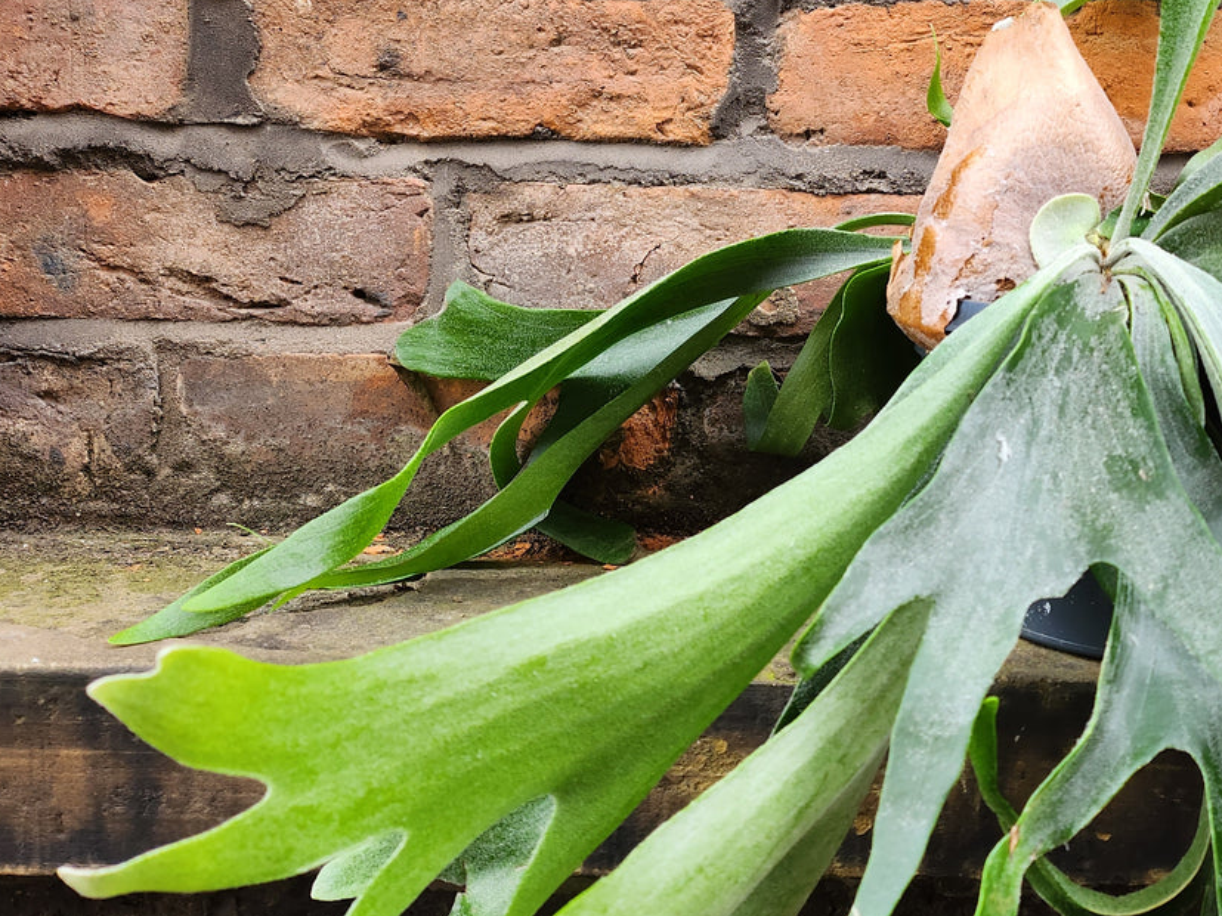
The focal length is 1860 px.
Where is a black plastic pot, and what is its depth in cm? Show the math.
Position in the image: (1077, 603)
Endpoints: (965, 300), (1082, 655)
Apparent size = sqrt((1082 - 965)**2 + (655 - 300)**2) = 374 px
Physical size ~ 12.6 cm
Depth = focal length * physical size / apparent size = 1860 * 12.6 / 374 = 62.7 cm
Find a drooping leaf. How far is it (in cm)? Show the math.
Position in the image: (511, 701)
Endpoints: (83, 890), (1018, 324)
Apparent size = sqrt((1018 - 83)**2 + (890 - 324)**2) = 1093 px
Physical size ~ 30.2 cm
Depth = focal length * physical size / apparent size = 1860 * 30.2 / 1093 = 51.4 cm
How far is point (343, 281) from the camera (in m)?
0.836
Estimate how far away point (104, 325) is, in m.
0.834
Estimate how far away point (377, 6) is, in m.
0.824
